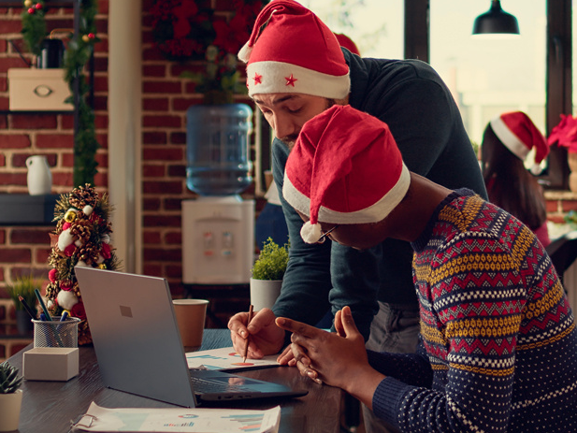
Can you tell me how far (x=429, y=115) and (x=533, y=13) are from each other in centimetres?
310

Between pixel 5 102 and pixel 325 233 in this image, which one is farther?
pixel 5 102

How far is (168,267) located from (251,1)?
4.48 feet

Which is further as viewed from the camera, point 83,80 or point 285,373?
point 83,80

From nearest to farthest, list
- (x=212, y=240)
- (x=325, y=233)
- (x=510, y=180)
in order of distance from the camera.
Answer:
(x=325, y=233) → (x=510, y=180) → (x=212, y=240)

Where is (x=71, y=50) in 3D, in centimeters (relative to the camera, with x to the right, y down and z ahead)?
(-85, -66, 359)

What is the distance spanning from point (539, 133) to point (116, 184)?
1.85m

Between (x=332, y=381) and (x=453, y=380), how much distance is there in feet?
0.70

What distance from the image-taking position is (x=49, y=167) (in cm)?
373

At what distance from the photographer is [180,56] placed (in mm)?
4275

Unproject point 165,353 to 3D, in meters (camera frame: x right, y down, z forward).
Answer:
(-0.17, 0.20, 1.30)

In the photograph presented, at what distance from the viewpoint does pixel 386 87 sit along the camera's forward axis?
1.70 meters

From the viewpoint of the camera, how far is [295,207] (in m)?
1.29

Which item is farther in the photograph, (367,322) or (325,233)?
(367,322)

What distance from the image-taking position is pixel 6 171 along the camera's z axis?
385 centimetres

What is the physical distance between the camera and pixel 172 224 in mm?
4498

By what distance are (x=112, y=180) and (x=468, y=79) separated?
189 centimetres

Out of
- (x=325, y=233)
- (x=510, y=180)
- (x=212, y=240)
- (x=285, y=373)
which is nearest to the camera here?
(x=325, y=233)

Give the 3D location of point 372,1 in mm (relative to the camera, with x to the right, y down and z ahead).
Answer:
(434, -1112, 4561)

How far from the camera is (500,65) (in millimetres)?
4527

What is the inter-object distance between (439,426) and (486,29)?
3233 mm

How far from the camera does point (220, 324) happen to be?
4396 mm

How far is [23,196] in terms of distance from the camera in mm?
3574
